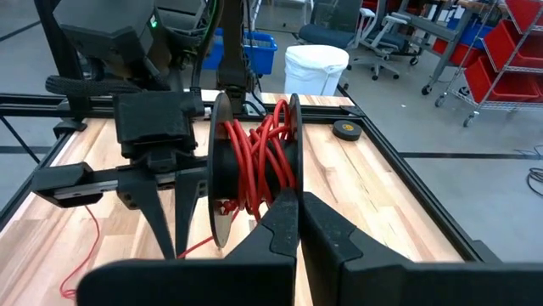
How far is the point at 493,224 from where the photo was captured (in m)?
1.671

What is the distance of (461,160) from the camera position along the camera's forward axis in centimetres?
220.7

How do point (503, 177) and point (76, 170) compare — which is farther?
point (503, 177)

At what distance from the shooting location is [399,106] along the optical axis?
112.45 inches

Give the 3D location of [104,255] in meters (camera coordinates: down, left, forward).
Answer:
(0.144, 0.241, 0.390)

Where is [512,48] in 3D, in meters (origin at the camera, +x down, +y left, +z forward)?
(-0.917, -2.065, 2.351)

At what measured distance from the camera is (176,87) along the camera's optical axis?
269 mm

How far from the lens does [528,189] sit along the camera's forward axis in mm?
2011

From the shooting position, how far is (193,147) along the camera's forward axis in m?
0.241

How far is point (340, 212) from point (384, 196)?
0.117 metres

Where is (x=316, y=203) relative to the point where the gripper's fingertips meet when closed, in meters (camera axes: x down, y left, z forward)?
(-0.002, -0.004, -0.018)

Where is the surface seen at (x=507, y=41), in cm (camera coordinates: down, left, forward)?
(-99.3, -206.5, 239.3)

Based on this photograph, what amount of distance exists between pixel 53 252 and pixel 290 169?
1.419 ft

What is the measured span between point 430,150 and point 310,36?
1.517 metres

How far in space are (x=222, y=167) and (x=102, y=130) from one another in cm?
62.1

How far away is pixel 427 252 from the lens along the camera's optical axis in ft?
1.544

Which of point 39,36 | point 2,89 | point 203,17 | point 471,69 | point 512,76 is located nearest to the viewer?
point 203,17

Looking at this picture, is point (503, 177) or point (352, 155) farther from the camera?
point (503, 177)

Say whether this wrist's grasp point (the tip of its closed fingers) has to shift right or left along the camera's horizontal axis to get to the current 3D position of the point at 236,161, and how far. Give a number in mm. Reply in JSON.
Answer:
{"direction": "left", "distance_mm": 27}

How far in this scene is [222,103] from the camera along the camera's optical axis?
0.423 feet

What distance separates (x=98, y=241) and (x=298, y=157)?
0.419 m

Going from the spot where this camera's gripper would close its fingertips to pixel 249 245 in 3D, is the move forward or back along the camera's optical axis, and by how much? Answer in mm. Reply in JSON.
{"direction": "back", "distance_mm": 46}

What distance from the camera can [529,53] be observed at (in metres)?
2.393

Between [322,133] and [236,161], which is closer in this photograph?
[236,161]

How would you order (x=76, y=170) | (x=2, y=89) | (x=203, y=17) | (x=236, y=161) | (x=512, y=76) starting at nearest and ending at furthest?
1. (x=236, y=161)
2. (x=76, y=170)
3. (x=203, y=17)
4. (x=2, y=89)
5. (x=512, y=76)

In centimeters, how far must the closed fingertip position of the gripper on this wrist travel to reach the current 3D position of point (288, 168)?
1.6

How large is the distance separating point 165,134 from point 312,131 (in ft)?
1.896
